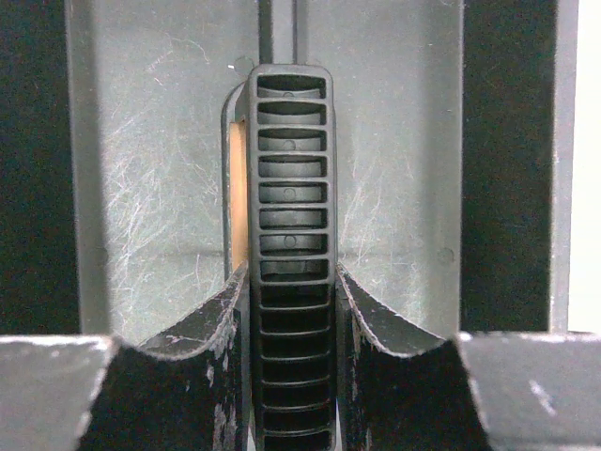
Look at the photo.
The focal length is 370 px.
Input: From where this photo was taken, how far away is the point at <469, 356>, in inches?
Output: Approx. 1.3 in.
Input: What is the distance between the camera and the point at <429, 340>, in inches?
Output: Approx. 2.9 in.
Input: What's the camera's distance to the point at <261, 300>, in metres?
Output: Approx. 0.115 m.
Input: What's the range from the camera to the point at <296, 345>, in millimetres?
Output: Approx. 110 mm.
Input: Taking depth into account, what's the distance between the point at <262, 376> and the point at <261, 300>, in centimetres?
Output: Approx. 2.2 cm.
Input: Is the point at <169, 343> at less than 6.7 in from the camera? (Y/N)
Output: Y.
